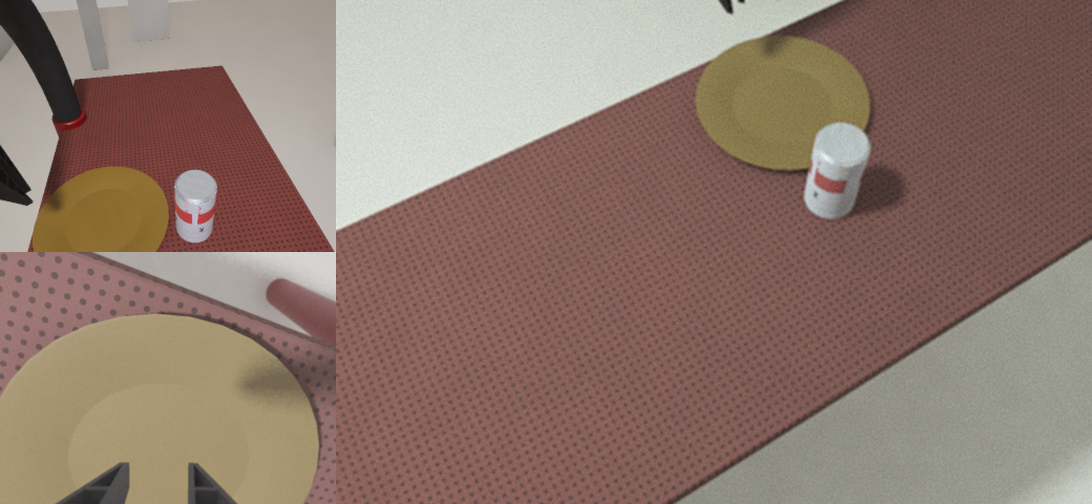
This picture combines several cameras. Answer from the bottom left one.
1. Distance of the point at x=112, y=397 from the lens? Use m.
0.248 meters
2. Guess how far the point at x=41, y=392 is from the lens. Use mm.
237 millimeters
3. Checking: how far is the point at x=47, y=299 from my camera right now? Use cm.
22.5 centimeters
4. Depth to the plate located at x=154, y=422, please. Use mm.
256 millimeters
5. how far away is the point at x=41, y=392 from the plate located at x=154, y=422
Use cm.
8.0 centimeters
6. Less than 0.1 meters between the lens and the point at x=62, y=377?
Nope
